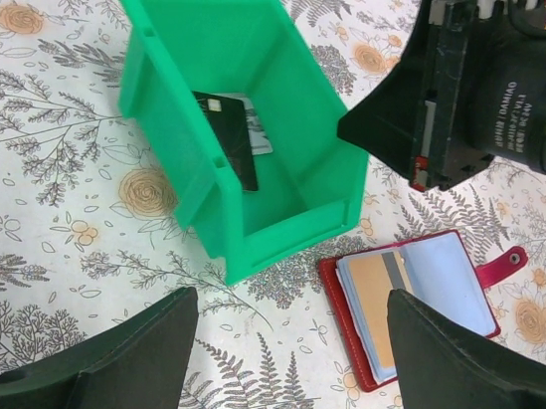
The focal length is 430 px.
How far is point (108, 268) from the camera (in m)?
0.273
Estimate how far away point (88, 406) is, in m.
0.072
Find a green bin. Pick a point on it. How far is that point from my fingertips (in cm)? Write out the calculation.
Where the fingertips would meet: pixel (293, 297), depth ≈ 14.9 cm
Green bin: pixel (211, 45), depth ≈ 31.8 cm
Ahead = object depth − fingertip depth = 31.8 − 14.9 = 16.9 cm
Right of the fingertips ≈ -6.4 cm
Down from the fingertips ≈ -16.7 cm
Straight-line distance = √(ahead² + right² + down²) = √(16.9² + (-6.4)² + (-16.7)²) = 24.6 cm
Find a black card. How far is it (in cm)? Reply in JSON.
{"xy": [222, 108], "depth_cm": 33.8}
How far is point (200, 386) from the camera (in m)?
0.269
